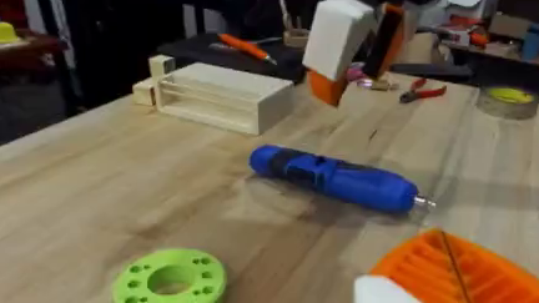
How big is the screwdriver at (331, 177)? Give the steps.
True size ≈ 22.8 cm
Endpoints: (249, 157), (433, 203)
Size in the image = √((433 − 249)² + (203 − 157)²) = 190 px
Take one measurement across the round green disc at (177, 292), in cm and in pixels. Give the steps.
True size ≈ 8.6 cm
Endpoints: (112, 292), (223, 292)
Size in the image = 223 − 112 = 111 px
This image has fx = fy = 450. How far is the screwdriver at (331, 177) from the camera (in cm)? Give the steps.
Depth = focal length × true size / size in the image = 450 × 22.8 / 190 = 54.0 cm
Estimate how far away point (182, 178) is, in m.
0.550
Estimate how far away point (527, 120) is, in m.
0.794
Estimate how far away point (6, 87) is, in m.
3.083
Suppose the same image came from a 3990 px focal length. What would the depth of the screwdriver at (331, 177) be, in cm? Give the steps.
Depth = focal length × true size / size in the image = 3990 × 22.8 / 190 = 478.8 cm
